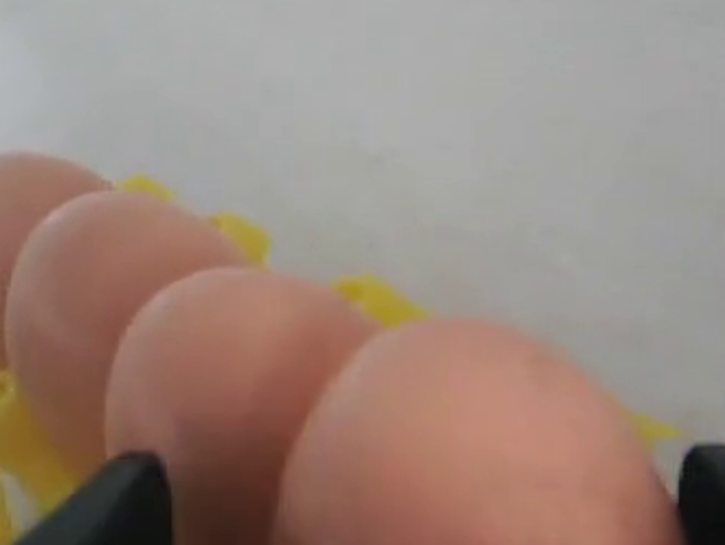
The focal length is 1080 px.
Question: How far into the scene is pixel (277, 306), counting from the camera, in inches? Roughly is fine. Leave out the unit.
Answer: 5

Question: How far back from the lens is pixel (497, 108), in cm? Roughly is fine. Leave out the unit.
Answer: 29

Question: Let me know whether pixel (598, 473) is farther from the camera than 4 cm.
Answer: Yes.

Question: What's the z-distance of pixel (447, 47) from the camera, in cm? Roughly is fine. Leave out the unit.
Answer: 33

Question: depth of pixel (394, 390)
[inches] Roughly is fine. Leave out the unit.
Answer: 4

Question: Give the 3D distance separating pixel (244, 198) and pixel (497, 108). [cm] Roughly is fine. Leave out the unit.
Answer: 8

